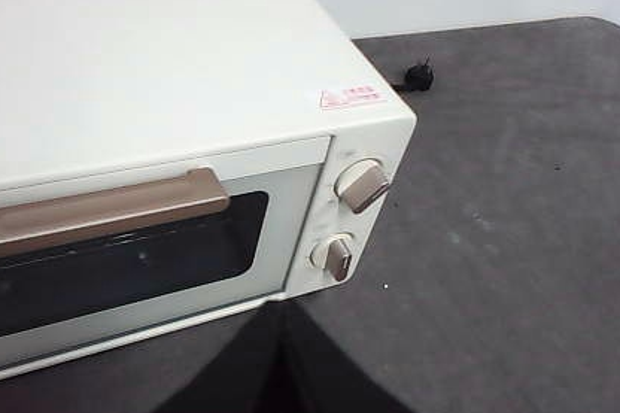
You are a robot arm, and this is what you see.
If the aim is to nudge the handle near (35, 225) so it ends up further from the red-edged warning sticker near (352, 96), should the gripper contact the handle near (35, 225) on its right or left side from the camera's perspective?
right
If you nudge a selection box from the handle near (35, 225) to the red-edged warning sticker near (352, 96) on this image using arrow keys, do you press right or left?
right
